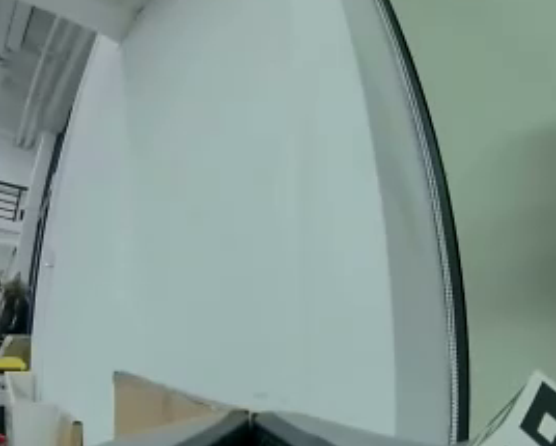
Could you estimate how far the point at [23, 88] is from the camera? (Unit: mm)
about 4719 millimeters
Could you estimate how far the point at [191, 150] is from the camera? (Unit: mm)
about 676 millimeters
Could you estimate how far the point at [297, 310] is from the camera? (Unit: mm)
about 371 millimeters
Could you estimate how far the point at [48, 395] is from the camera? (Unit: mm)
about 1267 millimeters
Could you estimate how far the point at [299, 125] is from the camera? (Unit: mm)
about 441 millimeters
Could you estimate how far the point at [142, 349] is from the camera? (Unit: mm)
about 630 millimeters
